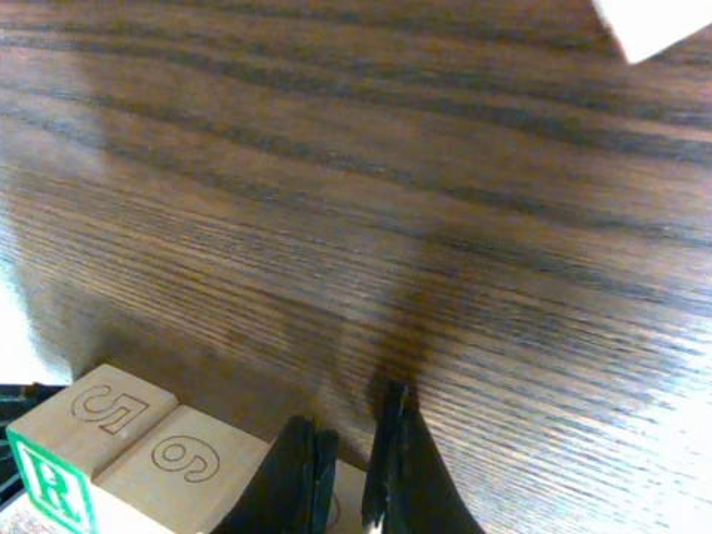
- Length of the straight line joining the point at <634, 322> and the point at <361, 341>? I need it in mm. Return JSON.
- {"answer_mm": 47}
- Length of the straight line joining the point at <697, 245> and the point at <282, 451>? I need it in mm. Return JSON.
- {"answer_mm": 65}
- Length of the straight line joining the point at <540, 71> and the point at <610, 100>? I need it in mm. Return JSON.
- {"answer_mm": 10}
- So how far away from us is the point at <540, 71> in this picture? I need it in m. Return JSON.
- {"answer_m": 0.068}
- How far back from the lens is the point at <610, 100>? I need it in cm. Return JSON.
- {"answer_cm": 6.6}
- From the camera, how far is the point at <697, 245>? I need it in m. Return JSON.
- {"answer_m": 0.068}
